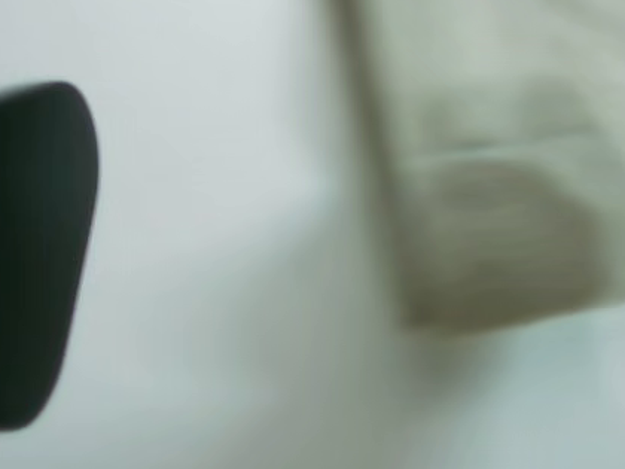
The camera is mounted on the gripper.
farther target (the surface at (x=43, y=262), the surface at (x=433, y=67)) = surface at (x=433, y=67)
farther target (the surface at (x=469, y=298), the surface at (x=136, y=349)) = surface at (x=136, y=349)
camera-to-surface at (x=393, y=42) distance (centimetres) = 14.8
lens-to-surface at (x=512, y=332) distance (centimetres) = 13.8
